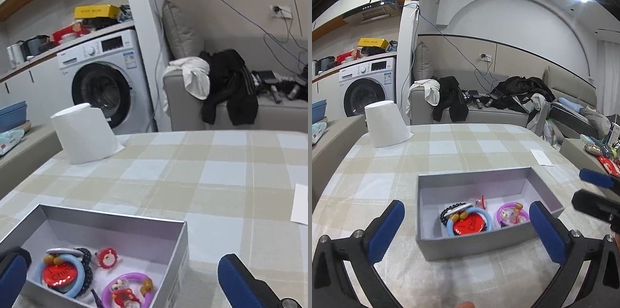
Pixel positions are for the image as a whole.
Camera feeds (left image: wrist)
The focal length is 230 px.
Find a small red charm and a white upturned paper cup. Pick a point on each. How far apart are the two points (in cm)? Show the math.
Small red charm: pixel (106, 258), depth ≈ 23.7 cm
White upturned paper cup: pixel (85, 133), depth ≈ 48.6 cm
Difference across the image ≈ 20.6 cm
Depth difference = 48.6 - 23.7 = 24.9 cm
Distance = √(difference across the image² + depth difference²) = √(20.6² + 24.9²) = 32.3 cm
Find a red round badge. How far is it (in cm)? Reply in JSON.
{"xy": [59, 274], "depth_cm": 21.6}
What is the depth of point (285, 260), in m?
0.185
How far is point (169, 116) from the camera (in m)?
1.253
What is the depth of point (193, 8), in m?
1.256
